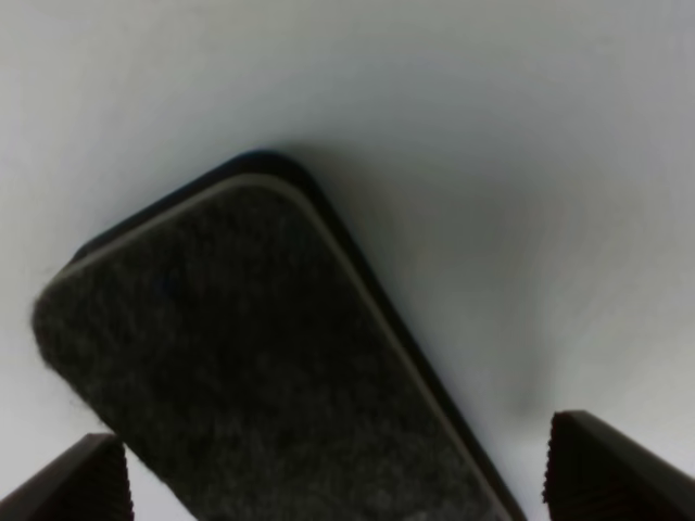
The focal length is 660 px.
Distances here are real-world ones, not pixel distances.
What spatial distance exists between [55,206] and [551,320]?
9.4cm

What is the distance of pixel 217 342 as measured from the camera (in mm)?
109

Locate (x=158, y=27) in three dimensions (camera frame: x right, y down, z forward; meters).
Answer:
(-0.030, -0.036, 0.102)

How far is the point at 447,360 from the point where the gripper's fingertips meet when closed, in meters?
0.021

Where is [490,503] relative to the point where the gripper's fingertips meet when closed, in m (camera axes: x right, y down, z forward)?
(0.023, 0.016, 0.004)

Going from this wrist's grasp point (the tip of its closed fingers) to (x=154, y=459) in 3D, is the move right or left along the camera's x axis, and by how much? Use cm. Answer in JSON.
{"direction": "left", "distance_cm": 3.4}

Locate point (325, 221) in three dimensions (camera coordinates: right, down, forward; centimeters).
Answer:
(-0.5, -0.7, 11.4)

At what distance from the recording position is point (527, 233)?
0.385 ft

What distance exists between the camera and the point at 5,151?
11.4 cm

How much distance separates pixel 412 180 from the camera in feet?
0.370

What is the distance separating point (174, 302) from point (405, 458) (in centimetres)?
5.1

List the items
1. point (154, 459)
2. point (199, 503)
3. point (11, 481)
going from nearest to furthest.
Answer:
point (154, 459) → point (199, 503) → point (11, 481)

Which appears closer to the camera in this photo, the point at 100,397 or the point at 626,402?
the point at 100,397

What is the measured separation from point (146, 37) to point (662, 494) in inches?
3.88

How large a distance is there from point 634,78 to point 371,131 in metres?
0.041

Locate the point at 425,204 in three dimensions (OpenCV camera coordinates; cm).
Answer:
(1.3, -1.1, 11.5)

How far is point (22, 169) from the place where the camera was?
11.6cm

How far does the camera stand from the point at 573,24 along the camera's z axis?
0.098 m

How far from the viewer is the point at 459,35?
0.328 feet

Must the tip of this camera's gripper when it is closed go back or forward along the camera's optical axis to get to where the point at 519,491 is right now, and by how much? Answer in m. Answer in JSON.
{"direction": "forward", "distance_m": 0.030}

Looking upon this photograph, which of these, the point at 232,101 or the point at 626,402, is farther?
the point at 626,402

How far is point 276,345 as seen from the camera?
11.0 centimetres

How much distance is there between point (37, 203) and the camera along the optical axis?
0.119 meters

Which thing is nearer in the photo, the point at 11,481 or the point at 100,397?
the point at 100,397

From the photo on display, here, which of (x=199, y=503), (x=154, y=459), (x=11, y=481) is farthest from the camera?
(x=11, y=481)

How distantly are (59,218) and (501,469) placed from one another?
0.107m

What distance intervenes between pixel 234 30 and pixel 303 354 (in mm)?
53
